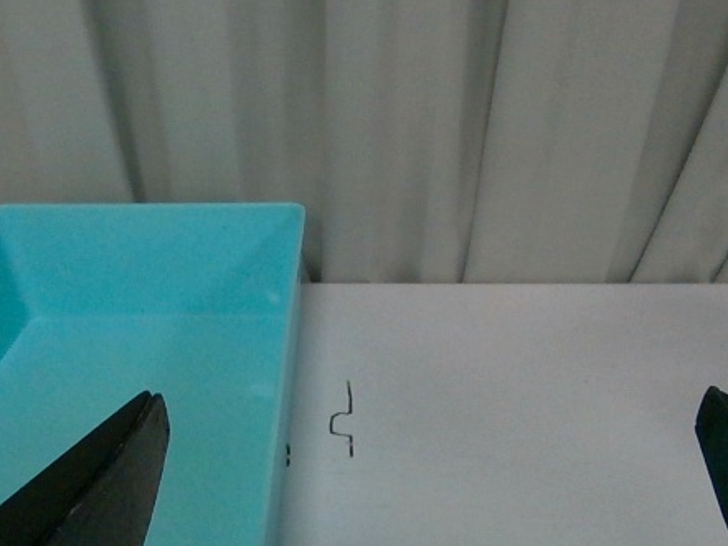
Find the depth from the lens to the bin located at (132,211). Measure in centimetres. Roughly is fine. About 50 cm.
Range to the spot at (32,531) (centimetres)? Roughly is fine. Depth: 7 cm.
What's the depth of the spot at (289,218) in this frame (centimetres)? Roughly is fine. About 51 cm from the camera.
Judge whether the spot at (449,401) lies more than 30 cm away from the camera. Yes.
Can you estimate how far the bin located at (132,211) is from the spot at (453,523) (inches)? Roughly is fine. roughly 13 in
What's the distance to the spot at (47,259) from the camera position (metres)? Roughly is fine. Depth: 0.52 m.
